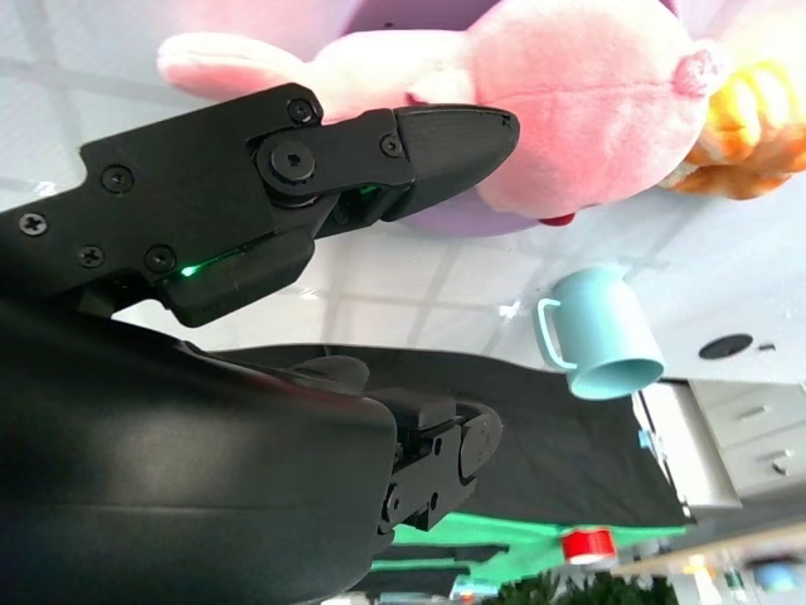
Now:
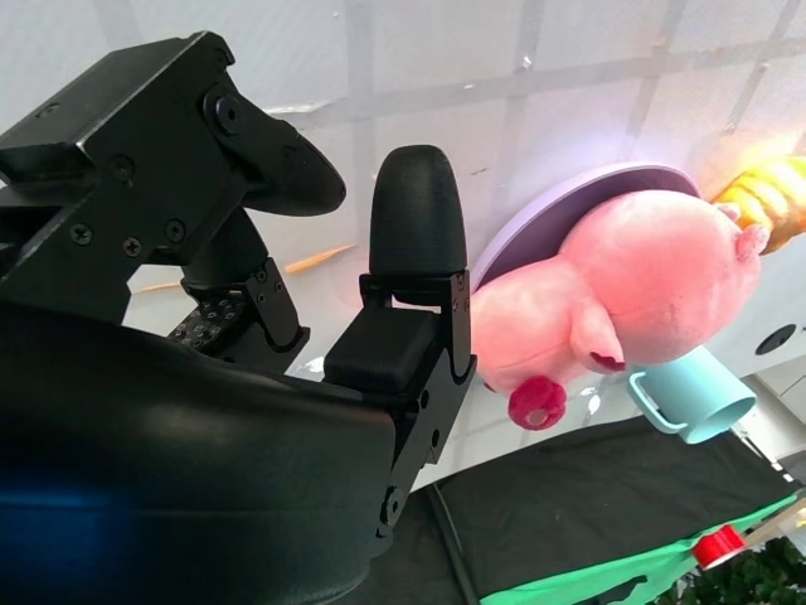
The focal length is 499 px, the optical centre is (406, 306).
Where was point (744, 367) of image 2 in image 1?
[682, 365]
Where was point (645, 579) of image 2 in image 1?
[507, 550]
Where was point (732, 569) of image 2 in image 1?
[612, 593]
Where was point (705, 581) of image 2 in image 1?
[585, 596]
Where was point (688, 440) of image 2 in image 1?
[572, 388]
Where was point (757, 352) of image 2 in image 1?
[701, 353]
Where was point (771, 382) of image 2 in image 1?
[719, 433]
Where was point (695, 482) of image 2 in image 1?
[593, 478]
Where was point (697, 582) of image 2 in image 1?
[576, 594]
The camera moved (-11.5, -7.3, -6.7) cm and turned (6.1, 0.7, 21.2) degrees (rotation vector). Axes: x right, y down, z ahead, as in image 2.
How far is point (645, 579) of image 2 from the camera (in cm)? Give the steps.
In image 1: (507, 550)
Lens distortion: small
Corrected for the turn = (507, 550) rotated by (-6.1, -0.7, -21.2) degrees = (602, 561)
Disparity in x = 602 - 645 = -43 px
Pixels from centre = 602 - 406 = 196 px
Depth = (focal length × move right - pixels from centre × move ahead) / disparity = (499 × (-11.5) - 196 × (-6.7)) / (-43) = (-5738.5 - (-1313.2)) / (-43) = -4425.3 / (-43) = 102.9 cm
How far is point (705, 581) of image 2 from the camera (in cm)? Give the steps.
In image 1: (585, 596)
Lens distortion: small
Corrected for the turn = (585, 596) rotated by (-6.1, -0.7, -21.2) degrees = (697, 578)
Disparity in x = 697 - 705 = -8 px, too small to triangulate
Depth ≈ 344.8 cm
